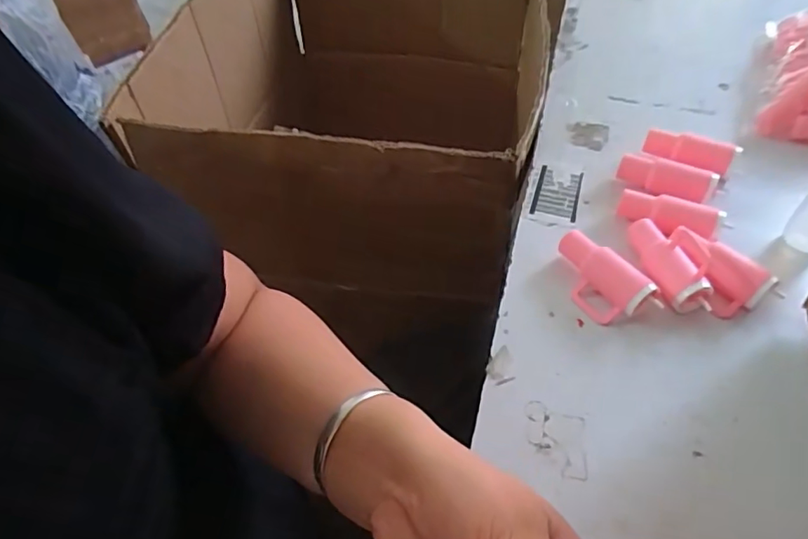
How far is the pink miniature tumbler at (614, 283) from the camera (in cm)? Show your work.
Opposite edges: (559, 242), (641, 307)
True size ≈ 7.9 cm
Size in pixels = √((641 - 559)² + (307 - 242)²) = 105 px
Focal length ≈ 540 px
Depth = focal length × true size / size in pixels = 540 × 7.9 / 105 = 40.6 cm
